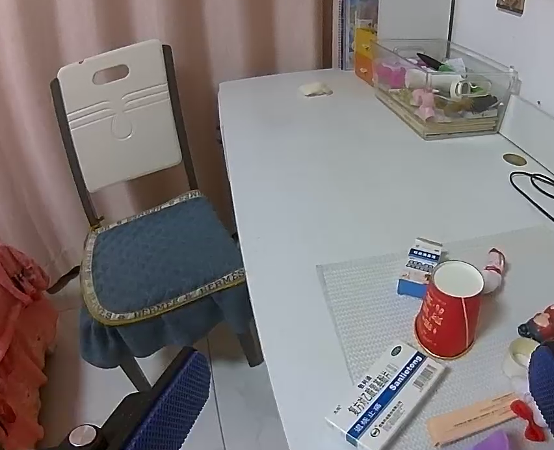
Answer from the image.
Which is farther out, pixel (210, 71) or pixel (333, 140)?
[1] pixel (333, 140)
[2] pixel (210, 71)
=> 2
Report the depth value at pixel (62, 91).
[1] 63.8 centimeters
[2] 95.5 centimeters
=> 2
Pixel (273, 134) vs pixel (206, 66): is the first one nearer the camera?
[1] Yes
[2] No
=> 1
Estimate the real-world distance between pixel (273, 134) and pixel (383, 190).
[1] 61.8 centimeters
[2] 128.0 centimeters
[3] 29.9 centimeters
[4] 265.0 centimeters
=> 3
